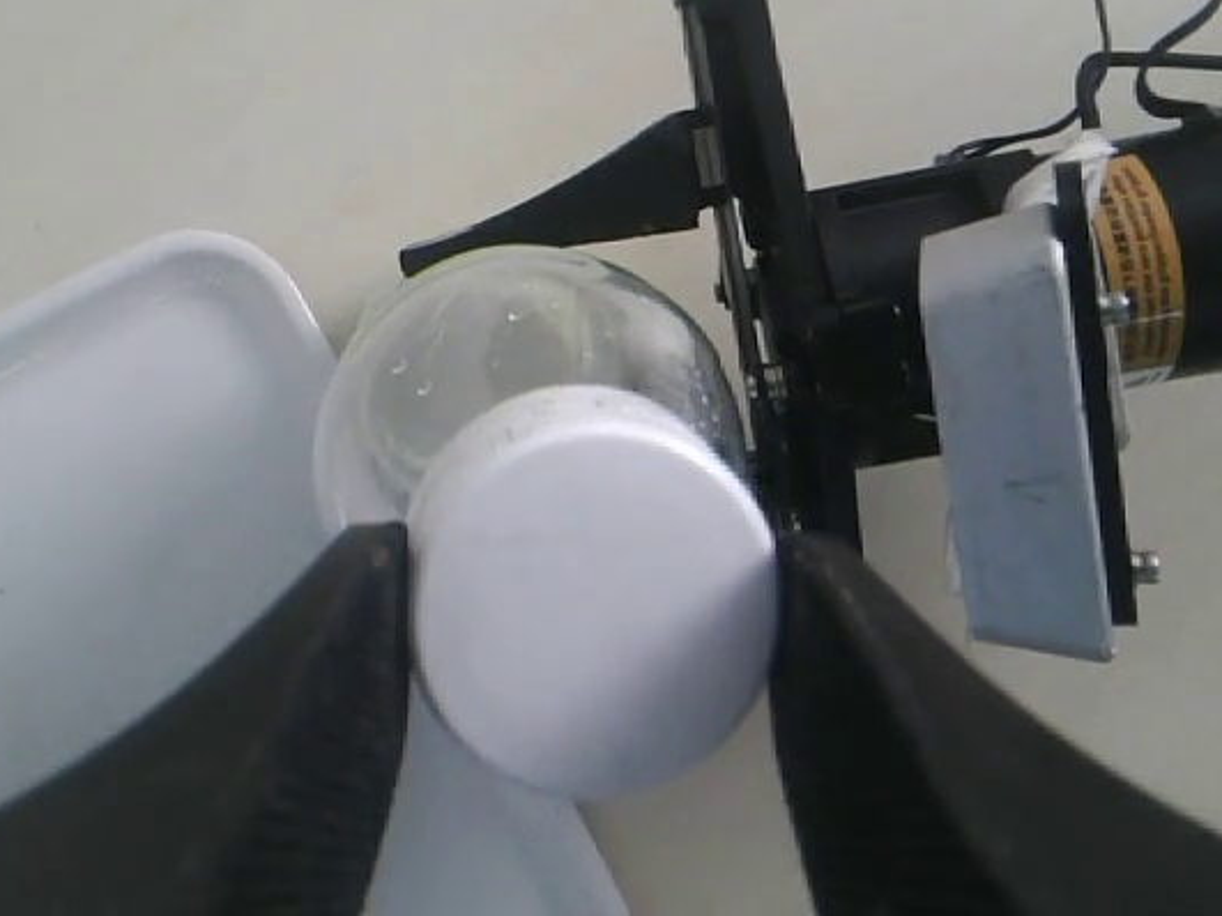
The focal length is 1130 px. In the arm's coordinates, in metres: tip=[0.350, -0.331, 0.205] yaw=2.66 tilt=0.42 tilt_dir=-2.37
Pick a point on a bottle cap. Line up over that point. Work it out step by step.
Bottle cap: pixel (592, 592)
Spot straight below the gripper: (496, 445)
Error right in the image ≈ -0.005 m, after correcting for the viewing angle (in raw pixels, the point is right of the landing spot)
Error up in the image ≈ 0.007 m, after correcting for the viewing angle (in raw pixels, the point is below the landing spot)
Image right, in the arm's axes = (cos(yaw), sin(yaw)) = (cos(2.66), sin(2.66)) = (-0.886, 0.463)
Image up, in the arm's axes = (-sin(yaw), cos(yaw)) = (-0.463, -0.886)
Move = error right * image right + error up * image up = -0.005 * (-0.886, 0.463) + 0.007 * (-0.463, -0.886) = (0.001, -0.009) m
Goal = tip + move = (0.350, -0.331) + (0.001, -0.009) = (0.351, -0.340) m
Length of the move = sqrt(0.001^2 + (-0.009)^2) = 0.009 m
Lined up already (within 0.02 m)? 0.009 < 0.02, so yes
